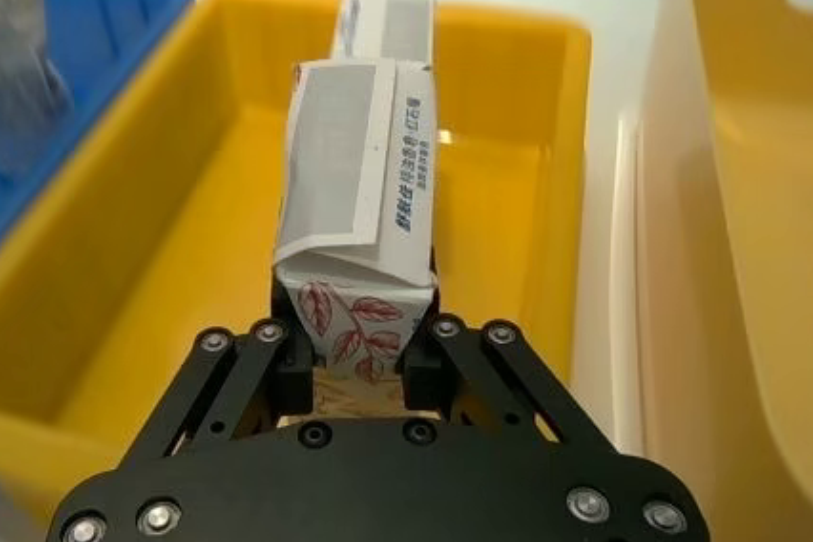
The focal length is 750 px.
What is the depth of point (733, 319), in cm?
15.6
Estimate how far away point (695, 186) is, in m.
0.208
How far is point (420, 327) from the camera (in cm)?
15.8
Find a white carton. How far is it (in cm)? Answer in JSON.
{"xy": [354, 237], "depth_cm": 15.0}
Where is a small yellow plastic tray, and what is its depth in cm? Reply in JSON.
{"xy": [142, 249], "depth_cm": 30.4}
